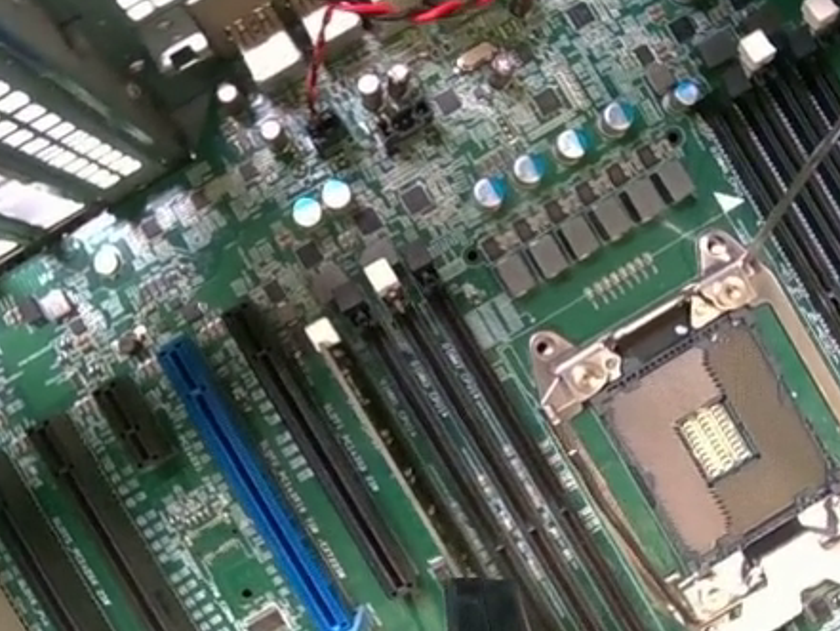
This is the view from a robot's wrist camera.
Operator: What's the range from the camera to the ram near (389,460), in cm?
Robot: 20.7 cm
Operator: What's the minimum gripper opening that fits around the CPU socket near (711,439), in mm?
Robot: 77 mm
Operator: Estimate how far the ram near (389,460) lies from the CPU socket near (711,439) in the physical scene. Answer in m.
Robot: 0.091 m
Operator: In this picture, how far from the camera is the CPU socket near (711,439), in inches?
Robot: 8.3 in
